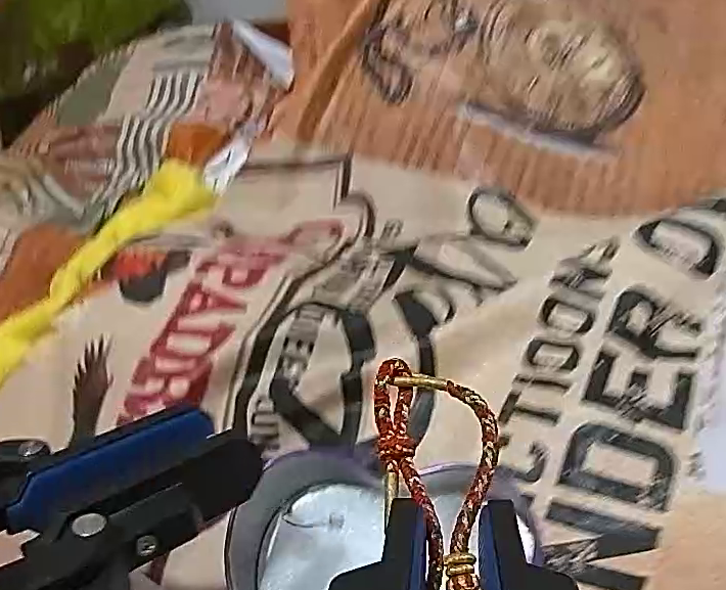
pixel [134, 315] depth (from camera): 11 inches
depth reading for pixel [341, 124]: 17 inches
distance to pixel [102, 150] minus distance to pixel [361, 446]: 24 inches
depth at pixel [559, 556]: 8 inches
